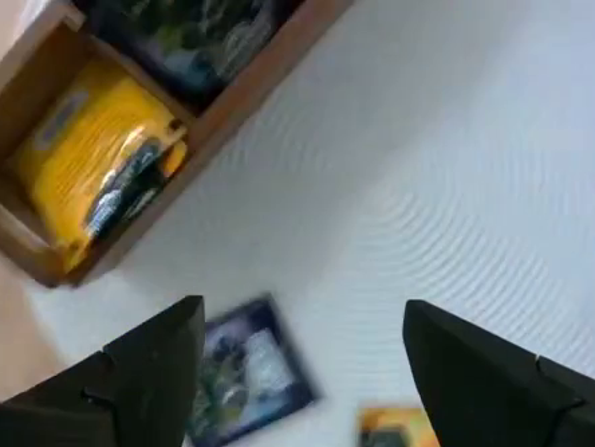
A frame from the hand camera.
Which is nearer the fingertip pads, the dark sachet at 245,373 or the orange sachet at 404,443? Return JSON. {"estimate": "dark sachet"}
